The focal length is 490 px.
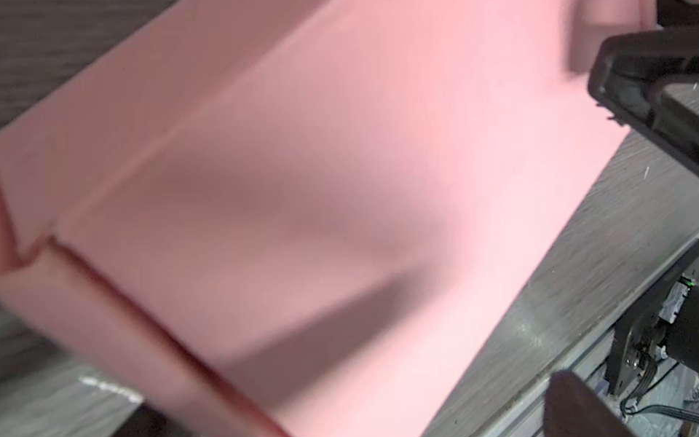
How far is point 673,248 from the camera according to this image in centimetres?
42.9

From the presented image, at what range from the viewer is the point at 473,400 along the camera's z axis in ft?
0.840

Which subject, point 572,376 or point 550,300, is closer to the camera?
point 572,376

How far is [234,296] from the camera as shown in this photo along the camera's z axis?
7.9 centimetres

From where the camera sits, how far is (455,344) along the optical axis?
0.421 feet

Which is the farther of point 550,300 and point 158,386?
point 550,300

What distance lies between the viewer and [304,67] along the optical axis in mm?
71

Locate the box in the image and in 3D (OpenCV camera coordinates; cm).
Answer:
(330,100), at (-0.3, -1.8, 7.6)

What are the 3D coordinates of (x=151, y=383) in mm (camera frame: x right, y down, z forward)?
(-27, 20, 74)

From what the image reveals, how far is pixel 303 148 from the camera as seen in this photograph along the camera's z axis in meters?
0.077

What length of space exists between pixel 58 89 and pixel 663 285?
0.459 metres

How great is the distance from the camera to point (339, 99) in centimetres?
7.7

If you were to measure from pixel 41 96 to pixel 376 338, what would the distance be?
0.252 ft

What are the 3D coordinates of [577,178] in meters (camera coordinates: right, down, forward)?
(0.067, -0.012, 0.142)

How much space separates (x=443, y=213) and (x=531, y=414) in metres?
0.252

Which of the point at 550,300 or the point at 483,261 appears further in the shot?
the point at 550,300

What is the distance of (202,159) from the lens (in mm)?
67

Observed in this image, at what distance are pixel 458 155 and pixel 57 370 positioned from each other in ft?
0.307
